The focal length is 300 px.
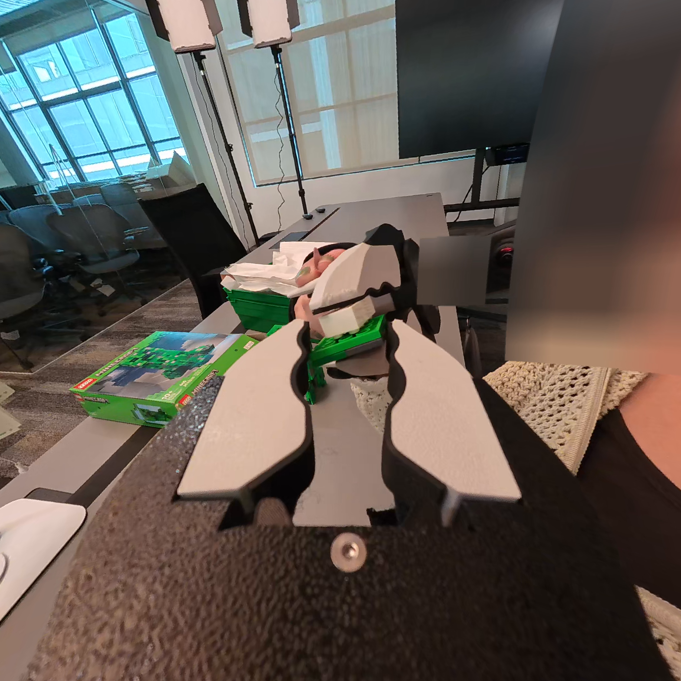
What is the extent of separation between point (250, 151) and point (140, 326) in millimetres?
2818

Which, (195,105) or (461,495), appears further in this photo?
(195,105)

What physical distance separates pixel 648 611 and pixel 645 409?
0.140 meters

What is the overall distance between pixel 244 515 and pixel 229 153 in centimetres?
206.7

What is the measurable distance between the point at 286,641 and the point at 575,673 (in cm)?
3.8

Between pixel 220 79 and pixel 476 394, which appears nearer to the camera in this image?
pixel 476 394

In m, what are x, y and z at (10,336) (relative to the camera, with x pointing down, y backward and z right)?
(-0.027, -2.328, -2.507)

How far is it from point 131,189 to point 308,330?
4.447 m

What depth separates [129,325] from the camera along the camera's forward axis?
2.727 meters

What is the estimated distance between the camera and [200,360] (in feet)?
2.000

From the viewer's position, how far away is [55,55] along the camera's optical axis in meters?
3.811

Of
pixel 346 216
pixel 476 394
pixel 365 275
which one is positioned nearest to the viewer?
pixel 476 394

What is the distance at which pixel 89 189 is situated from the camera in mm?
3767

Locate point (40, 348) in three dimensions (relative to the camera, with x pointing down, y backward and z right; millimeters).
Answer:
(73, -2457, -2408)

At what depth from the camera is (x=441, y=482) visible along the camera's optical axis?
2.49 inches

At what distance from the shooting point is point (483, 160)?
2.446 metres

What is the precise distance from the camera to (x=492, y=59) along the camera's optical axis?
80.47 inches

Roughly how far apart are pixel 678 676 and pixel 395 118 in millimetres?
4343

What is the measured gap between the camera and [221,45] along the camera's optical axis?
3.486m

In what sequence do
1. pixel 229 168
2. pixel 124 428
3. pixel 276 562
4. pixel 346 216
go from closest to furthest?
pixel 276 562, pixel 124 428, pixel 346 216, pixel 229 168

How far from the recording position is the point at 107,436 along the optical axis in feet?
1.891

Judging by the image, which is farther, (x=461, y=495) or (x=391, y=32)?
(x=391, y=32)

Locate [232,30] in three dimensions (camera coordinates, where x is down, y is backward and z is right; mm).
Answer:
(-3421, -3390, -1186)
